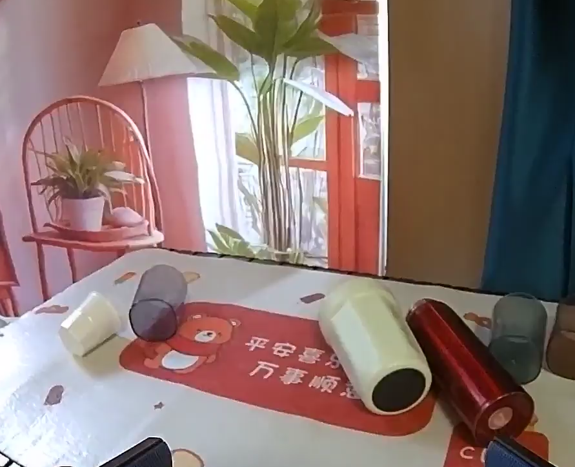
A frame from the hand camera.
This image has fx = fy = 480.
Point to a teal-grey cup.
517,336

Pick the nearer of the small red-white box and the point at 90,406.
No small red-white box in this image

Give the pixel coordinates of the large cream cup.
374,346

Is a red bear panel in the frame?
Yep

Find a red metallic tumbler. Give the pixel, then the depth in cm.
471,368, 40.6 cm

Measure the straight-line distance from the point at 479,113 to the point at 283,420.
51.0 cm

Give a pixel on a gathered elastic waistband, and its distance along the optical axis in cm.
Gathered elastic waistband not found

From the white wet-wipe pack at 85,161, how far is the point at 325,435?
No white wet-wipe pack in view

